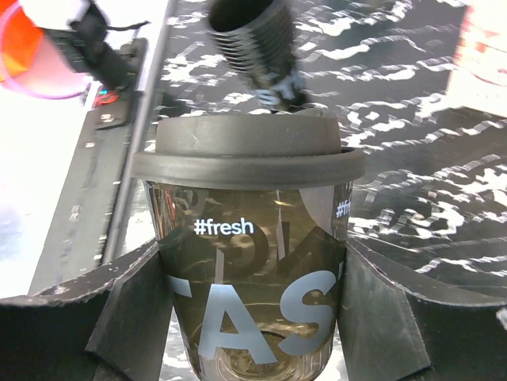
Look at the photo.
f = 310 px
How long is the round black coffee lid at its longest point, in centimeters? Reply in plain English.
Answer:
Approximately 6.8 centimetres.
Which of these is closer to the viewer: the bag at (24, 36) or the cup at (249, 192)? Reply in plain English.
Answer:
the cup
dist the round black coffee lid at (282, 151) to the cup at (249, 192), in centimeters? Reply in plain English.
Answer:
Roughly 1.6 centimetres in a straight line.
